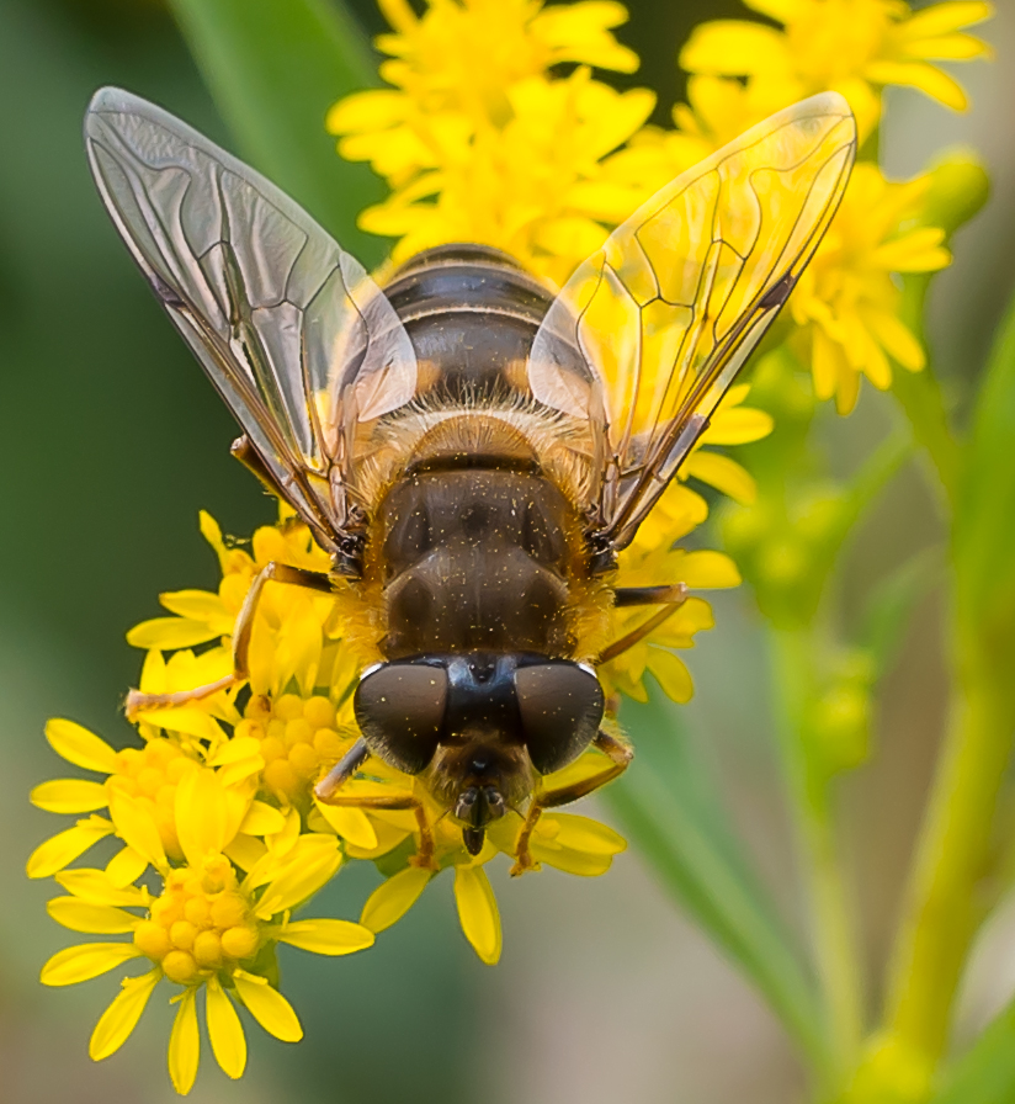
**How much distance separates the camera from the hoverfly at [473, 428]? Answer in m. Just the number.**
0.042

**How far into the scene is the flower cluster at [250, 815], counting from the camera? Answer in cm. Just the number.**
4.1

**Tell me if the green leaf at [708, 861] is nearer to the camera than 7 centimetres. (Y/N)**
Y.

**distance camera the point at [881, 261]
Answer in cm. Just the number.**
4.6

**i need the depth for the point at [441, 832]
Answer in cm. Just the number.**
4.1

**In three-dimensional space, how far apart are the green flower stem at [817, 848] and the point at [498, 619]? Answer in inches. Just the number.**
0.6

